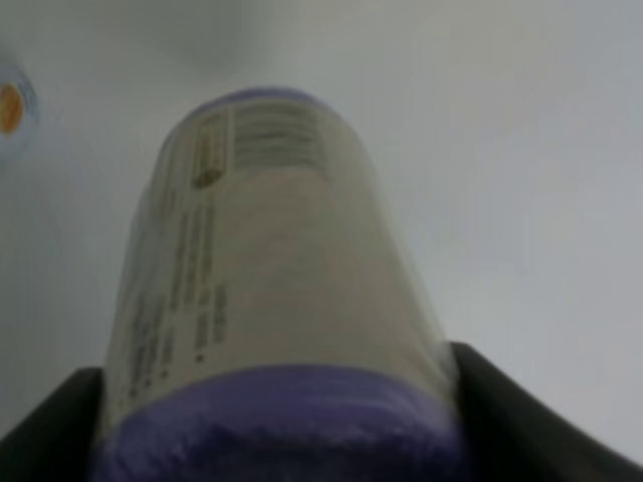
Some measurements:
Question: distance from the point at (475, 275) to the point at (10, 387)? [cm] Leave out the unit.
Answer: 25.2

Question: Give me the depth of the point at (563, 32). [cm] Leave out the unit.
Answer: 29.3

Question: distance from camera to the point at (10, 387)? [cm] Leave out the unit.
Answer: 33.1

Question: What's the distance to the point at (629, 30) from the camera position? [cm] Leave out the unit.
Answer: 29.3

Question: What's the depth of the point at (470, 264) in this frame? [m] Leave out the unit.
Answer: 0.316

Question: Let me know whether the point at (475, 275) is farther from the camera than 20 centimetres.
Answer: yes

